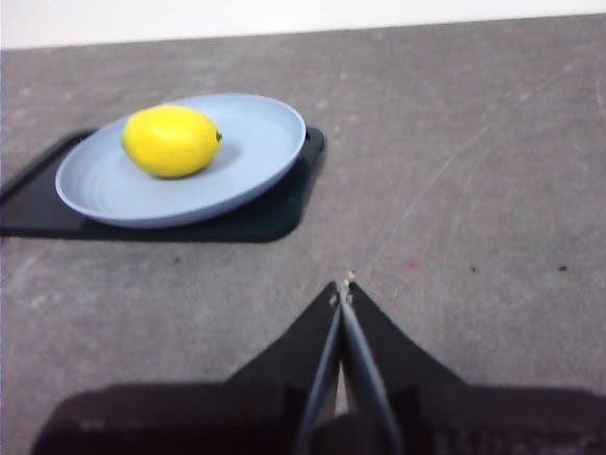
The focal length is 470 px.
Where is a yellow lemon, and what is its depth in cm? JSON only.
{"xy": [169, 141], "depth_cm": 36.2}
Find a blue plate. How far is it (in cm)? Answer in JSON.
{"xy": [251, 158], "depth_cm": 40.6}
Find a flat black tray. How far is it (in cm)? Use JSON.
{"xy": [31, 206], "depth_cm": 38.5}
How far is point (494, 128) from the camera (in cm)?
43.2
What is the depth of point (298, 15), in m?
0.733
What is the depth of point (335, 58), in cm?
62.8
